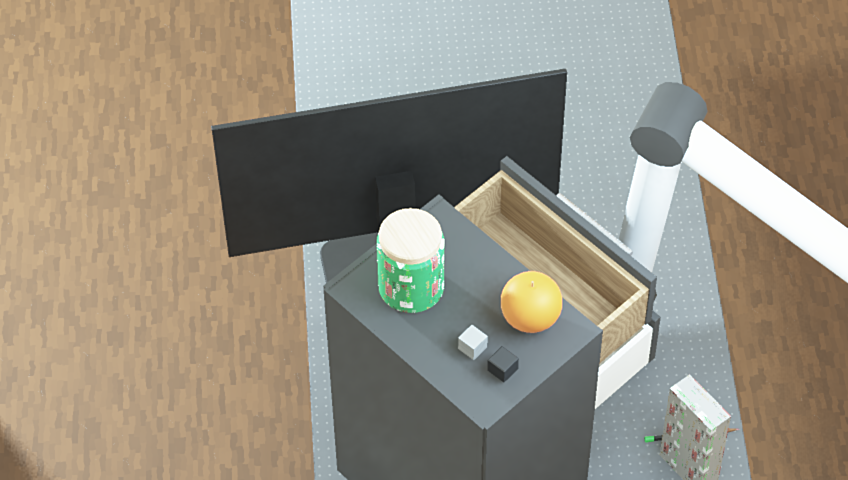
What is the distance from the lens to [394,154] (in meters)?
3.383

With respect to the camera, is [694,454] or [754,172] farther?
[694,454]

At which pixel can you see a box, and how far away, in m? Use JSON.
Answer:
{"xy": [694, 432], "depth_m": 3.317}

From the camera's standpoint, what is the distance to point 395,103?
129.38 inches

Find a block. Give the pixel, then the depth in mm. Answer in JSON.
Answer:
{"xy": [503, 364], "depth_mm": 2954}

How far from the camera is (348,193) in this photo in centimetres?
343.9

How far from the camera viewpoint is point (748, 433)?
4.406 meters

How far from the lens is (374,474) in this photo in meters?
3.340

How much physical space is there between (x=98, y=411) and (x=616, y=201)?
4.056ft

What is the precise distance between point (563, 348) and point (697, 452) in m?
0.438

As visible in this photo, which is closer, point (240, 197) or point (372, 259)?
point (372, 259)

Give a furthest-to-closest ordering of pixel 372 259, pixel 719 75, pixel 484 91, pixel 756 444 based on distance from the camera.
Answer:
1. pixel 719 75
2. pixel 756 444
3. pixel 484 91
4. pixel 372 259

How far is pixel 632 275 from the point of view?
310.0cm

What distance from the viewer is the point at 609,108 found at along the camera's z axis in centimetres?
384.1

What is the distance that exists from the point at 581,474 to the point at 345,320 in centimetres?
46.9

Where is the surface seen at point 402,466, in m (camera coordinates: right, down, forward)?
(-0.030, 0.316, 3.233)

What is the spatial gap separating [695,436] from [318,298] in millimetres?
661

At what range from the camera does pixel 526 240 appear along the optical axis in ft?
10.629

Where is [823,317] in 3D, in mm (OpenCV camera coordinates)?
(784, 152, 4555)
